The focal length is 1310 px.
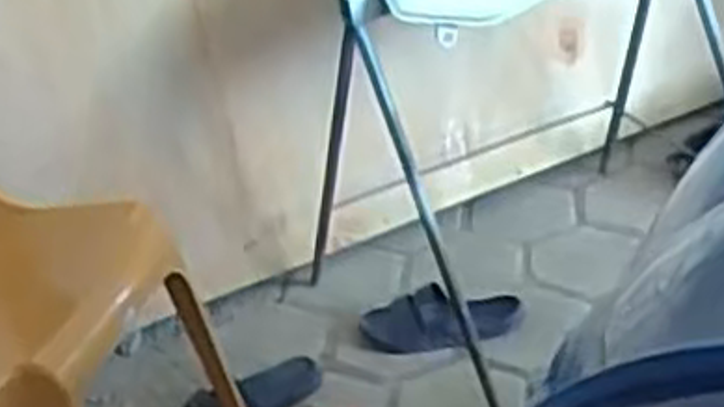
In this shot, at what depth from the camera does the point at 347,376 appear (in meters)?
2.02

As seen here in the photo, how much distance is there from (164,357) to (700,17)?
1010 mm

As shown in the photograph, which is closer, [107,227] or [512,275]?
[107,227]

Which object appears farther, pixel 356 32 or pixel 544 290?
pixel 544 290

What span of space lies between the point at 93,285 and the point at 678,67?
993 mm

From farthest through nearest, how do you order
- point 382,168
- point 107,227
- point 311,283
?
point 311,283
point 382,168
point 107,227

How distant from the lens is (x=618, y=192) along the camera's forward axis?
2.30 meters

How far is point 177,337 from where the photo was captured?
7.151 ft

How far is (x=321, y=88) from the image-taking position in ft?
6.95

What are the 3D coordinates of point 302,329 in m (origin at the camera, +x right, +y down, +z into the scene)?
(-0.098, 0.208, 2.153)

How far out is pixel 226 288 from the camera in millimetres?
2220

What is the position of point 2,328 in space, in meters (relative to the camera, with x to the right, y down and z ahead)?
(-0.518, 0.180, 1.893)

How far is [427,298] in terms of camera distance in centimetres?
202.5

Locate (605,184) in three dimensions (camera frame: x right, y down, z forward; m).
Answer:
(0.438, -0.033, 2.364)

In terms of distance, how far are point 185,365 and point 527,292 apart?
0.58m

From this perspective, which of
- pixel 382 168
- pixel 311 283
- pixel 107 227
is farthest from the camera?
pixel 311 283

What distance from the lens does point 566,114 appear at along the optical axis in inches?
86.82

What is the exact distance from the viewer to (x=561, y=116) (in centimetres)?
220.9

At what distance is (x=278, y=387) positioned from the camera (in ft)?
6.46

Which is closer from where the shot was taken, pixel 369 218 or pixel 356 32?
pixel 356 32

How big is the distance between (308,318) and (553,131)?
52.6cm

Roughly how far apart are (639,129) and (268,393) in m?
0.84

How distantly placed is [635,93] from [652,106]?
5.5 centimetres
